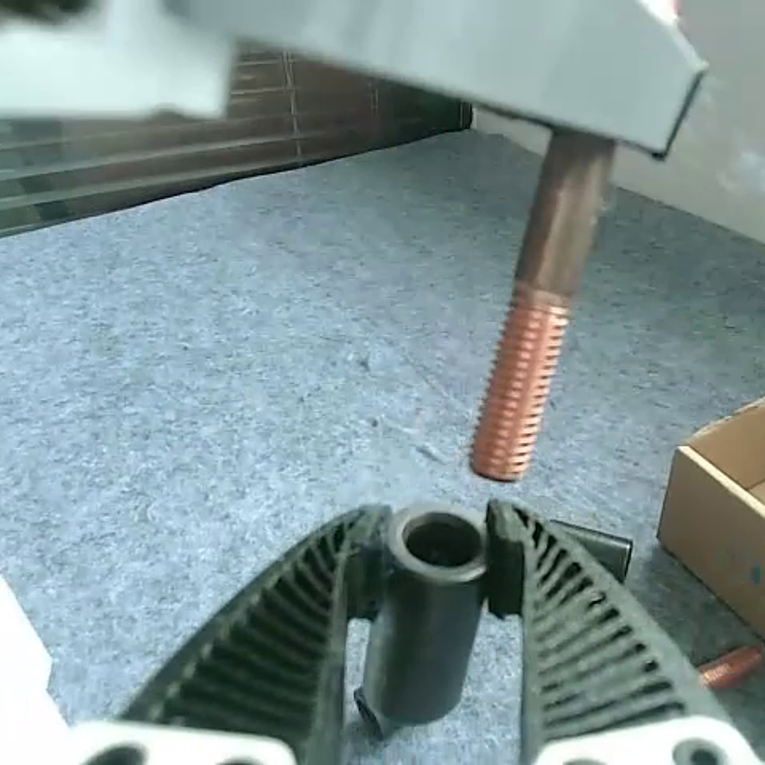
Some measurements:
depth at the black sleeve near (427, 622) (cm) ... 11
